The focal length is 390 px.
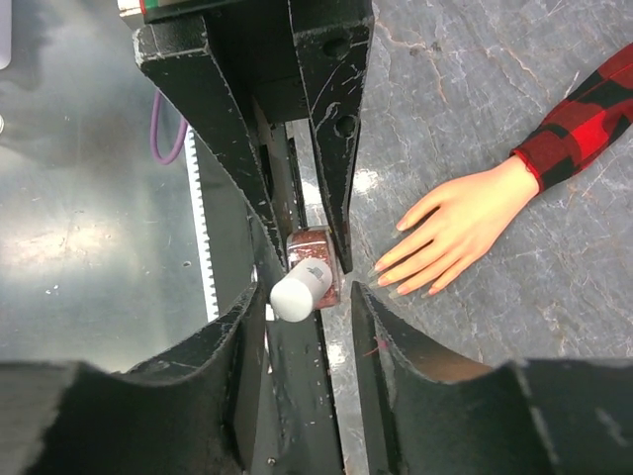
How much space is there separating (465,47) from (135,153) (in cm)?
42.5

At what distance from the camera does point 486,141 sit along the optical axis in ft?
1.44

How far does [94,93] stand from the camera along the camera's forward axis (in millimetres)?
507

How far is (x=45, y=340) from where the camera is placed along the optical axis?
48.4 centimetres

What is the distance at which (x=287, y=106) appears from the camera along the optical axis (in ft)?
0.57

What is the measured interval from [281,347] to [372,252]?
152 millimetres

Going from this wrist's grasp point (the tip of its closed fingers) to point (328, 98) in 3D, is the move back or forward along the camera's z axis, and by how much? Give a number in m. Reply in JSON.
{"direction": "back", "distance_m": 0.025}

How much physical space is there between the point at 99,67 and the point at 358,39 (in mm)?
533

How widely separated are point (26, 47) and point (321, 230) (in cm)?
59.2

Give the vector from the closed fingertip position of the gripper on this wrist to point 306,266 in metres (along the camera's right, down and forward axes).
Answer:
(-0.001, -0.010, 0.001)

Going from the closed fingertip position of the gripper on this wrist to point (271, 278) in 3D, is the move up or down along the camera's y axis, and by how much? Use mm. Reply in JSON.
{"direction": "down", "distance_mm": 26}

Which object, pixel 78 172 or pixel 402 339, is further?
pixel 78 172

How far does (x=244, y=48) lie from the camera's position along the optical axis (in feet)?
0.41

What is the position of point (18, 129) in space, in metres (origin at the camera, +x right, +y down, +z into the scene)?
(-0.400, -0.147, 0.516)

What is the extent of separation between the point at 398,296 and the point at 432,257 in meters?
0.06

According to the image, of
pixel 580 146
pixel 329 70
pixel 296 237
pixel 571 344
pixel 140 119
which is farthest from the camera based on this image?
pixel 140 119

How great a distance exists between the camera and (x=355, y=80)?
119mm

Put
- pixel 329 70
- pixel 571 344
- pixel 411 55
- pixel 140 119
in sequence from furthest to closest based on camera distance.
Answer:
pixel 140 119, pixel 411 55, pixel 571 344, pixel 329 70

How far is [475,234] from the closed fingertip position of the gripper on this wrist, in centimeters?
30.4

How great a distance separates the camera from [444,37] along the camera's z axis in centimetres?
45.7

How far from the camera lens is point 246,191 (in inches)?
6.12

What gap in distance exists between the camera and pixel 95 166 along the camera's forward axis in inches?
19.56

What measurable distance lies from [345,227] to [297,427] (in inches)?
13.69

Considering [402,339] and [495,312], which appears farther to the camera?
[495,312]

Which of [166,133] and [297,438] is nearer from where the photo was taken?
[297,438]

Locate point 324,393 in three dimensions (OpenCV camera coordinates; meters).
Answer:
(0.011, 0.175, 0.436)

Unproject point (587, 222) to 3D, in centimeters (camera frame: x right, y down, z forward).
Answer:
(29.8, -1.8, 41.7)
